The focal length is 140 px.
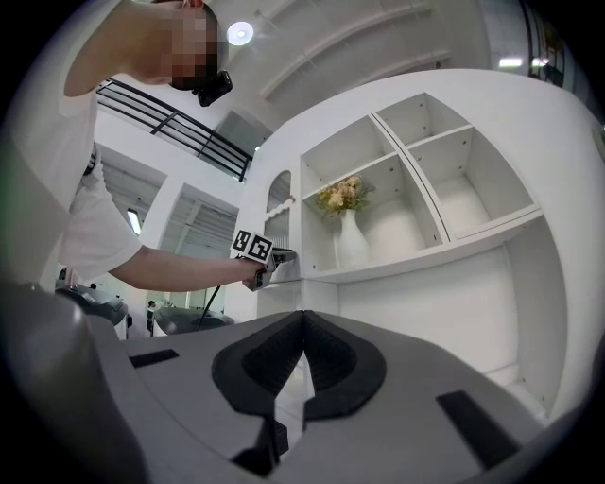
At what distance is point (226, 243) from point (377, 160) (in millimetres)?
3660

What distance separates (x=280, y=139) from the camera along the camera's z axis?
174.8 cm

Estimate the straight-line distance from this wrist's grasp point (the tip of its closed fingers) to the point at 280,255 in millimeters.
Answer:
298

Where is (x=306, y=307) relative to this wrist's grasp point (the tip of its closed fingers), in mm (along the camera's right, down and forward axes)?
(15, 154, 311)

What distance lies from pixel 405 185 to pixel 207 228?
319.5 centimetres

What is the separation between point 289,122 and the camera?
5.897 feet

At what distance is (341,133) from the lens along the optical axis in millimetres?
580

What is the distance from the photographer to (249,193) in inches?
69.18

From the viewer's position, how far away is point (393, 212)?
1.783 feet

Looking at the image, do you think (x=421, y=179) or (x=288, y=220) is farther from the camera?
(x=288, y=220)

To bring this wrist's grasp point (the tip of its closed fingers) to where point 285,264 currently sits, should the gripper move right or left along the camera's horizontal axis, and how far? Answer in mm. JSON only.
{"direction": "left", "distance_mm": 63}

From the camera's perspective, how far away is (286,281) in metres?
0.487

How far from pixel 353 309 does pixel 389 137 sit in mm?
663

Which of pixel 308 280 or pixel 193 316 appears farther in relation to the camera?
pixel 193 316

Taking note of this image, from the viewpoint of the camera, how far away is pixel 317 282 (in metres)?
0.495

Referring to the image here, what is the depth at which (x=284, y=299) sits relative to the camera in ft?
2.259

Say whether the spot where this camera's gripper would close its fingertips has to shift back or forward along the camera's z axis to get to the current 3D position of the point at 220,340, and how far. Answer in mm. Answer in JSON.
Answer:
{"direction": "back", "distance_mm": 45}

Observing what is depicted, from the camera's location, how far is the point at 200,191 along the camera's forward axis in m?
1.462

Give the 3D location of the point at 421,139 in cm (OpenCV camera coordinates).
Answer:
(58.7, -51.1, 50.5)

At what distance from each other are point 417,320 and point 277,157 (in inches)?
73.50

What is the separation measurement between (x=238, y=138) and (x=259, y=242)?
4767mm

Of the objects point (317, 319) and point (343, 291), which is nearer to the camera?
point (317, 319)

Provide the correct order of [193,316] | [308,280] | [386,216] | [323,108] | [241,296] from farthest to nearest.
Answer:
1. [323,108]
2. [241,296]
3. [193,316]
4. [386,216]
5. [308,280]

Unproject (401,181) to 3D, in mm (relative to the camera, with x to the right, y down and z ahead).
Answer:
(369, -225, 460)

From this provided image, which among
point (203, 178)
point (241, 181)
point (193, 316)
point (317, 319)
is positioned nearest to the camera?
point (317, 319)

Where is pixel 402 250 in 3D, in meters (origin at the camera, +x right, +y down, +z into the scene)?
(0.375, 0.039, 0.484)

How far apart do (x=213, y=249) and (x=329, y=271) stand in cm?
417.4
